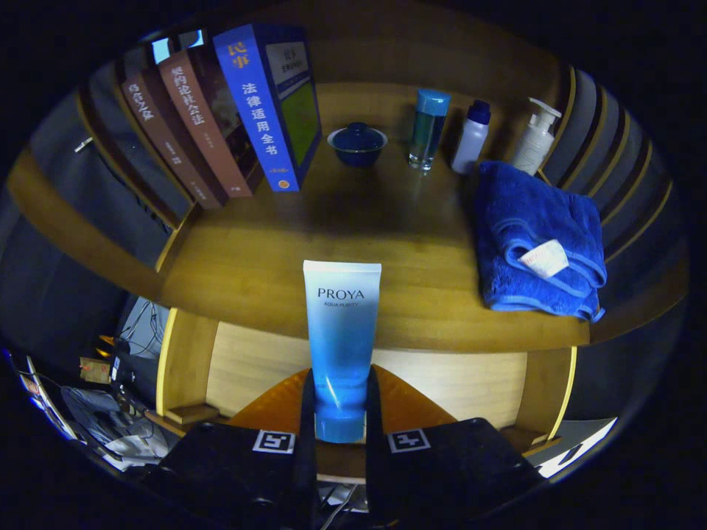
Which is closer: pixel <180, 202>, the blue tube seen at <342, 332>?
the blue tube seen at <342, 332>
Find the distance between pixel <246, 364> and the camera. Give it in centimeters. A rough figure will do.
about 29 centimeters
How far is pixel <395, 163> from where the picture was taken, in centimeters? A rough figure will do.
about 31 centimeters
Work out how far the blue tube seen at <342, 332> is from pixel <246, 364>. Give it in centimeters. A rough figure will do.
about 27 centimeters
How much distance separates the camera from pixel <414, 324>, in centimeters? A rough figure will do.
about 20 centimeters
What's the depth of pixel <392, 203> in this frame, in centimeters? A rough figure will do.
about 27 centimeters
